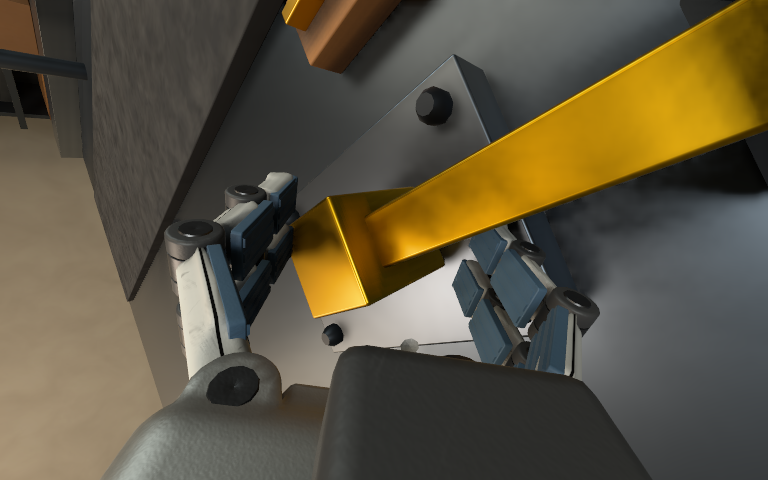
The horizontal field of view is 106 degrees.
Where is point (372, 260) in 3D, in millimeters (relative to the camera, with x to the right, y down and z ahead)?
(-5, 10, 140)

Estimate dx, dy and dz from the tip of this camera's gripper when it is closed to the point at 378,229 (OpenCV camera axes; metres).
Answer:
(-0.002, -0.008, -0.010)

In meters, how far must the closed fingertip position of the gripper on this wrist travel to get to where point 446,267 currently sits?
0.057

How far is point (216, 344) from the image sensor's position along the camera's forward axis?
0.060 meters

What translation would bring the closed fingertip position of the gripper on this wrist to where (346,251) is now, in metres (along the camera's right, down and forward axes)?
(-0.016, 0.002, -0.017)

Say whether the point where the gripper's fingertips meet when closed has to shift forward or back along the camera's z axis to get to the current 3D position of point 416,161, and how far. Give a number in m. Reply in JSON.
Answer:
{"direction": "forward", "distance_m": 0.036}

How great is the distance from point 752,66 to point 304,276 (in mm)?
165

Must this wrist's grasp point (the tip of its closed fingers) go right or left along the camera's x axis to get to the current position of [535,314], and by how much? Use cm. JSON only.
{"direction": "right", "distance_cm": 5.9}

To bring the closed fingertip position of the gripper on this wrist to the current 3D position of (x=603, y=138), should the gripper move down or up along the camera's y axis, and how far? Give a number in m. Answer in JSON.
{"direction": "up", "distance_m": 0.031}

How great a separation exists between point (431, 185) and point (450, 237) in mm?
22

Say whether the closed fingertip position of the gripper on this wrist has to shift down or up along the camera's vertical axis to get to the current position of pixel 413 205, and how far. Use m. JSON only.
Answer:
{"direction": "up", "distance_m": 0.018}

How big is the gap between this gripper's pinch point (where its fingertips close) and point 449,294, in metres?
0.067

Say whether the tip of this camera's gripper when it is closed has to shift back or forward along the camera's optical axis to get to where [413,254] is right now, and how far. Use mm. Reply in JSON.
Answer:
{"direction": "back", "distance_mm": 21}

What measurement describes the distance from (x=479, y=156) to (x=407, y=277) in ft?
0.242

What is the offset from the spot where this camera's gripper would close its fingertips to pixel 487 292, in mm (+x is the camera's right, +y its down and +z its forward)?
(51, 22, -8)

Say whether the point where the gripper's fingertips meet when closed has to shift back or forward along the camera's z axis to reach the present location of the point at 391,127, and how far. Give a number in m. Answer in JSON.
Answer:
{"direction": "forward", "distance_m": 0.044}

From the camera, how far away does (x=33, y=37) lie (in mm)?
1855

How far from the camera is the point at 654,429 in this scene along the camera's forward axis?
0.165 m

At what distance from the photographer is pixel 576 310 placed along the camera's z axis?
0.092 meters

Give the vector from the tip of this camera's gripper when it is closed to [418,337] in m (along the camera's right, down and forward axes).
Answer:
(0.026, 0.069, 0.065)
